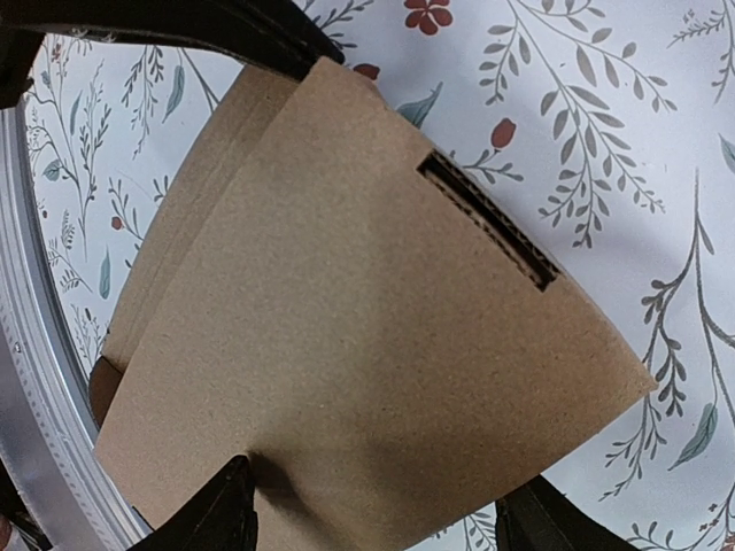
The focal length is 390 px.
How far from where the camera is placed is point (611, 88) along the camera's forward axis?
9.2cm

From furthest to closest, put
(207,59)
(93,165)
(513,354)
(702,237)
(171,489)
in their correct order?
(93,165) > (207,59) > (171,489) > (702,237) > (513,354)

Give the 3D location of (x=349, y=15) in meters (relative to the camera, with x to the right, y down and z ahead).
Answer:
(-0.007, -0.090, 0.117)

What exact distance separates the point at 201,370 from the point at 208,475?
0.037 metres

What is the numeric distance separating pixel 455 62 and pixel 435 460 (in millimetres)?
110

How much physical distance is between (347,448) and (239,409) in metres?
0.029

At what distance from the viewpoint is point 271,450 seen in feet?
0.290

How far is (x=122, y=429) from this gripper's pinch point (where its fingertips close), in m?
0.093

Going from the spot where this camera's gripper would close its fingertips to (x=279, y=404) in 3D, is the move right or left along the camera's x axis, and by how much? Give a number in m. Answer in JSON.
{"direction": "left", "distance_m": 0.022}

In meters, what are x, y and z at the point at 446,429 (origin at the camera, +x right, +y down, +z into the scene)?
(0.015, 0.030, 0.071)

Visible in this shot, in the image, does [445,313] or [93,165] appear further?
[93,165]

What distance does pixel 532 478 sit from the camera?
6.7cm

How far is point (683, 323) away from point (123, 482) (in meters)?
0.213

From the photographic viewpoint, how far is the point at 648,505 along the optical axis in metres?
0.102

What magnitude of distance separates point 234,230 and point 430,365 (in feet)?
0.162

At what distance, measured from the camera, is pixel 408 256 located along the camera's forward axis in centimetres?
6.9

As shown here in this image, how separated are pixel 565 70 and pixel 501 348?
8.7 cm

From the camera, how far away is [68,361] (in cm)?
23.4

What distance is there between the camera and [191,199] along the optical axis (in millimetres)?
141

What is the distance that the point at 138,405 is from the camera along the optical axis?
10.7 centimetres

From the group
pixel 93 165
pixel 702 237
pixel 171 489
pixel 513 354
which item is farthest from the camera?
pixel 93 165

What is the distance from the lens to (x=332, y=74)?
6.9 centimetres

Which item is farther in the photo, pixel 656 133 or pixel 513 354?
pixel 656 133

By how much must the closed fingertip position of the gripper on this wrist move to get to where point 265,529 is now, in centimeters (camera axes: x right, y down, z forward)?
(-3.2, 2.3, 0.3)

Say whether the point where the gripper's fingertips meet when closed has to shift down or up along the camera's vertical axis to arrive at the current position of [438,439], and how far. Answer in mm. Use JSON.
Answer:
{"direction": "up", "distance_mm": 20}

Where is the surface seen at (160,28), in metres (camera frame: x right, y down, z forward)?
(-0.040, -0.047, 0.058)

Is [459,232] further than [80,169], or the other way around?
[80,169]
